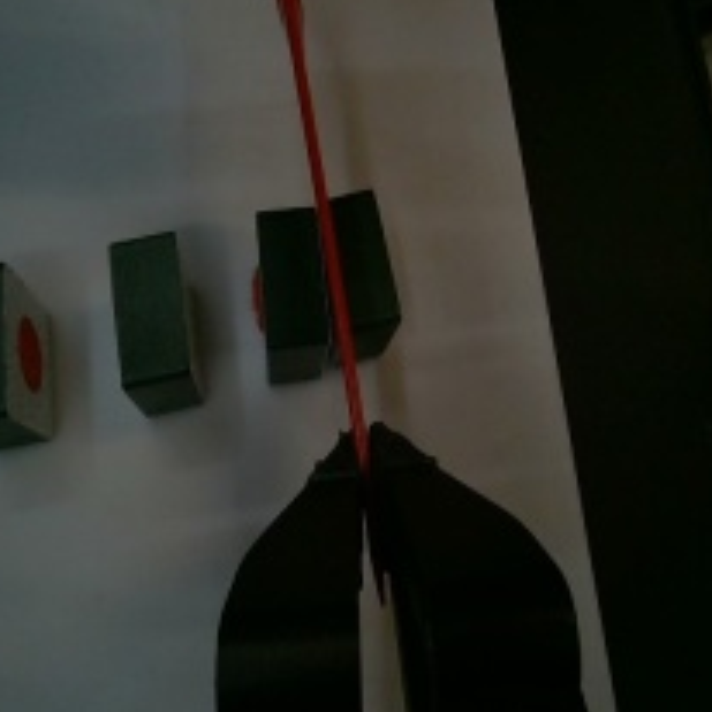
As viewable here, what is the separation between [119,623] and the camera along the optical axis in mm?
165

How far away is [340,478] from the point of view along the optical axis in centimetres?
10.7

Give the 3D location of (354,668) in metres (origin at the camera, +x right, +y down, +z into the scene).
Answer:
(0.000, 0.032, 0.071)

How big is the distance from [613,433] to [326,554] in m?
0.151

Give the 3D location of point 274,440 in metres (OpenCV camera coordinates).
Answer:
(-0.028, 0.022, 0.182)

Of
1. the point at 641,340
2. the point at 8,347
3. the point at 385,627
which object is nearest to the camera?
the point at 8,347

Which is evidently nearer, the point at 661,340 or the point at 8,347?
the point at 8,347

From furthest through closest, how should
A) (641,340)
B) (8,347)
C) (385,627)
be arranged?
(641,340) → (385,627) → (8,347)

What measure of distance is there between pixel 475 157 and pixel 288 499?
0.123m

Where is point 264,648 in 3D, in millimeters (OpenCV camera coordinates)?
(-12, 29, 70)

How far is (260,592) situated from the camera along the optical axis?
0.250ft

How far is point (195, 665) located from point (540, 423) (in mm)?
134

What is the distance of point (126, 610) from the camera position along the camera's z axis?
16.6 cm

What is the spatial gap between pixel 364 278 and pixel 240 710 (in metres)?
0.106

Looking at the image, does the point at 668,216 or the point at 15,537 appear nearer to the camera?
the point at 15,537

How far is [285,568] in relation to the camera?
0.081 metres

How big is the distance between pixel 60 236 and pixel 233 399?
7.5cm

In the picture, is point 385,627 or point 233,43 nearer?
point 385,627

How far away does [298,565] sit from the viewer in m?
0.082

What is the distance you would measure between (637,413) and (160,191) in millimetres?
188

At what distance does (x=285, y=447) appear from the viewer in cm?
18.2

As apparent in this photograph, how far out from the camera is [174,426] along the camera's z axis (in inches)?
7.06

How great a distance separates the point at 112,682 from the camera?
16.2 centimetres
